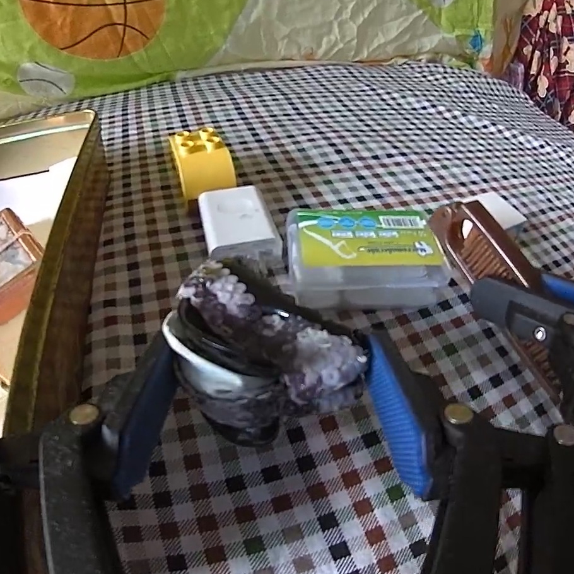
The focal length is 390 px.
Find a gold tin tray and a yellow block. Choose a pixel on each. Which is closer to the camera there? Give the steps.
Gold tin tray: at (46, 386), depth ≈ 10.8 cm
Yellow block: at (204, 161), depth ≈ 21.6 cm
Depths: 10.8 < 21.6
Answer: gold tin tray
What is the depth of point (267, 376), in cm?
9.8
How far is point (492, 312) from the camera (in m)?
0.134
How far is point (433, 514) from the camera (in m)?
0.107
